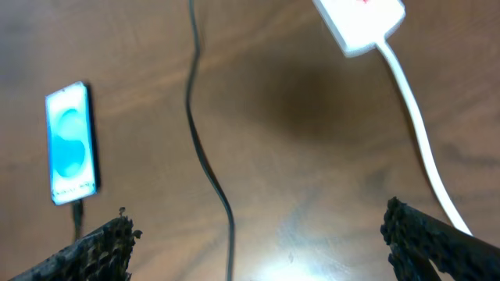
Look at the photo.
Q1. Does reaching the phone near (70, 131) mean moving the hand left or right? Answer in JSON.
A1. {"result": "left"}

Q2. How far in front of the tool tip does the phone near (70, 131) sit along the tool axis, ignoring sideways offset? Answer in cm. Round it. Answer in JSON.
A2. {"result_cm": 24}

